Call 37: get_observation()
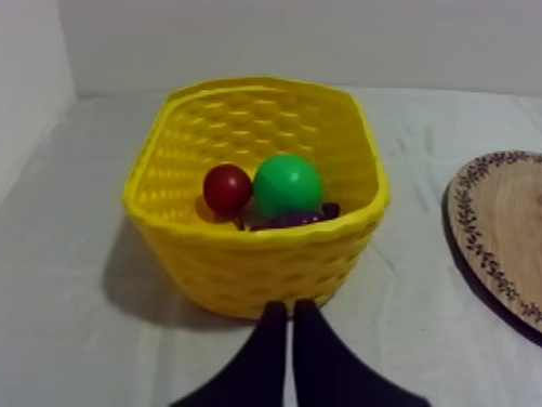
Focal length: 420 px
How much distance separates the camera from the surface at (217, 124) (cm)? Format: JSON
{"value_cm": 43.8}

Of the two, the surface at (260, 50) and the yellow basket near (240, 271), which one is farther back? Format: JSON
{"value": "surface at (260, 50)"}

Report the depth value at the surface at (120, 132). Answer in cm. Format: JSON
{"value_cm": 57.0}

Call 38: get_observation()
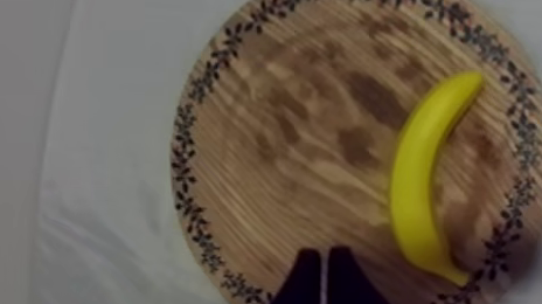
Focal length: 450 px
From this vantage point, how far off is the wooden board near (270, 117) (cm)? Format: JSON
{"value_cm": 37.9}

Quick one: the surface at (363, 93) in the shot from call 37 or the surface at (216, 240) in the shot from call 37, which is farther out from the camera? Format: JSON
{"value": "surface at (363, 93) in the shot from call 37"}

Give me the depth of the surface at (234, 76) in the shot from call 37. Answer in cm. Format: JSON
{"value_cm": 65.6}

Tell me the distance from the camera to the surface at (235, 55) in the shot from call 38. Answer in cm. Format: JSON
{"value_cm": 38.9}

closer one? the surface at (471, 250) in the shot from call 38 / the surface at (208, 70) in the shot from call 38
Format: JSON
{"value": "surface at (471, 250) in the shot from call 38"}

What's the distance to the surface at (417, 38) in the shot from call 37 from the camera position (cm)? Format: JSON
{"value_cm": 61.1}

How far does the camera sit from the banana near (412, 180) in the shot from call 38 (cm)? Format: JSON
{"value_cm": 29.4}

